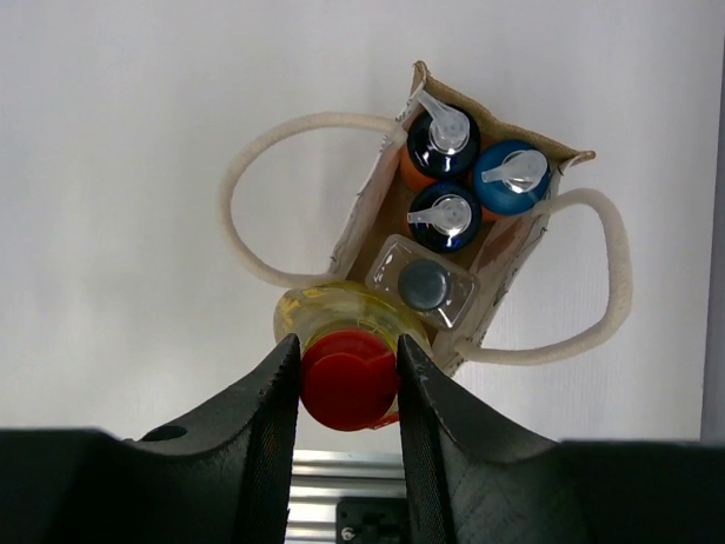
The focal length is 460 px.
- point 631,249 z distance from camera: 474 mm
- direct distance point 547,217–point 631,249: 208 mm
- point 126,290 depth value: 500 mm
- point 547,217 distance from viewpoint: 327 mm
- camera depth of point 689,314: 475 mm
- measured depth of point 179,265: 496 mm
